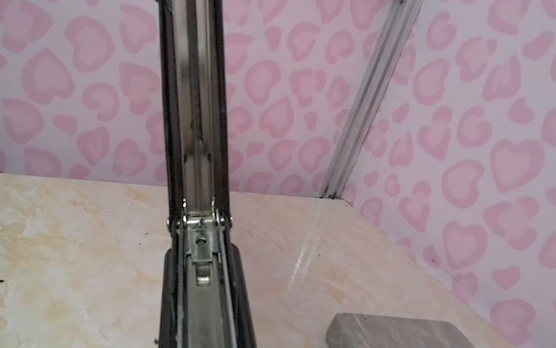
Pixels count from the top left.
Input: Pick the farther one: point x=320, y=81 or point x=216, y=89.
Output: Probably point x=320, y=81.
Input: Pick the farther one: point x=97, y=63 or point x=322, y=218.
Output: Probably point x=322, y=218.
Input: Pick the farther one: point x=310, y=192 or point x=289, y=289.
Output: Probably point x=310, y=192.
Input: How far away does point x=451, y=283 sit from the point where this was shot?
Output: I'd estimate 0.712 meters.
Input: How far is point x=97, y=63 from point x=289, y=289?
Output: It comes to 0.425 meters.
